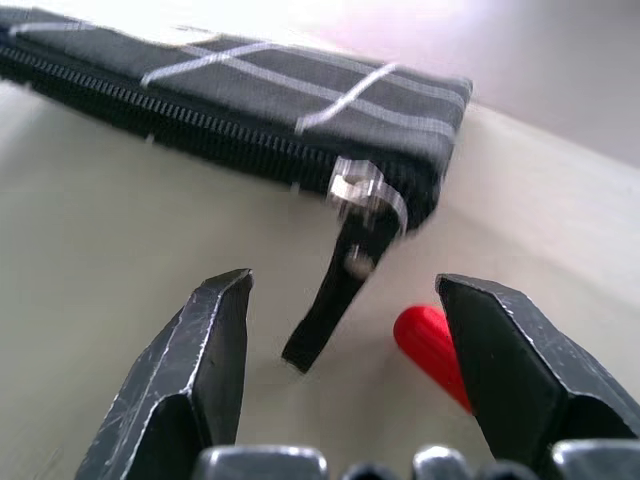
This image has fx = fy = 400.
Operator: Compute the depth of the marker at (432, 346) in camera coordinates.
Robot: The depth is 105 mm.
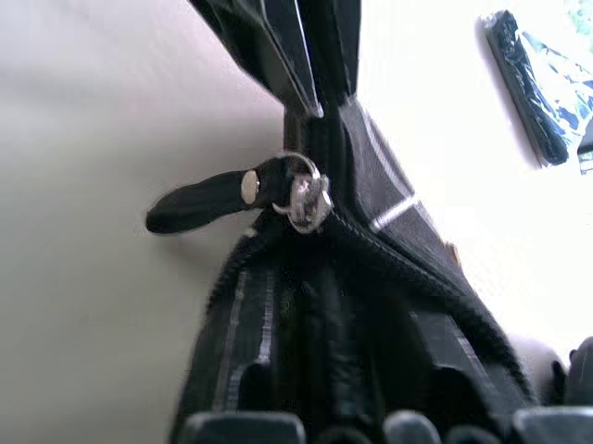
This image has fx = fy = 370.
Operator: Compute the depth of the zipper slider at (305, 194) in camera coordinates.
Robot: The depth is 78 mm.
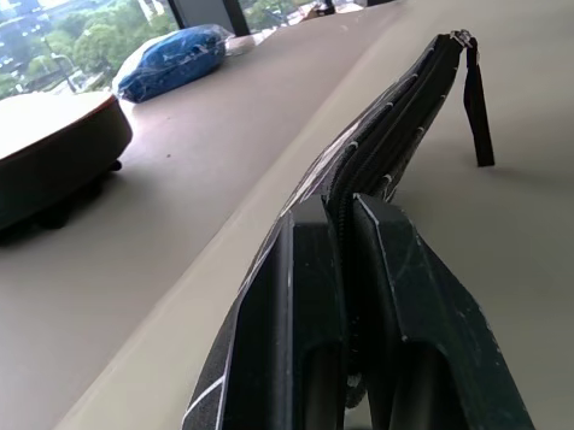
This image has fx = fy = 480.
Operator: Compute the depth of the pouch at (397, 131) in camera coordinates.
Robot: The depth is 137 mm.
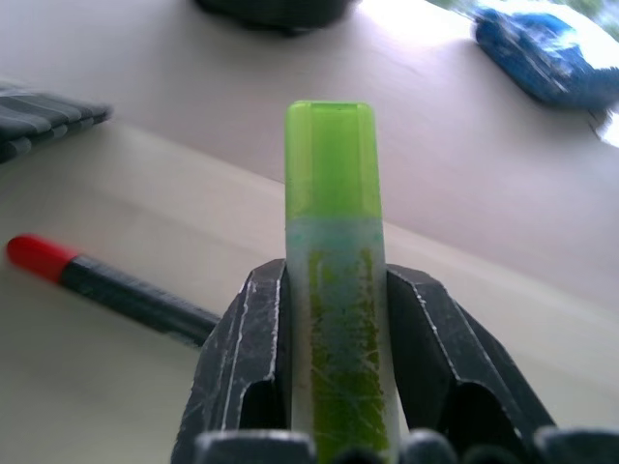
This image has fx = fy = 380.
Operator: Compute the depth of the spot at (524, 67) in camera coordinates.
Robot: The depth is 399 mm.
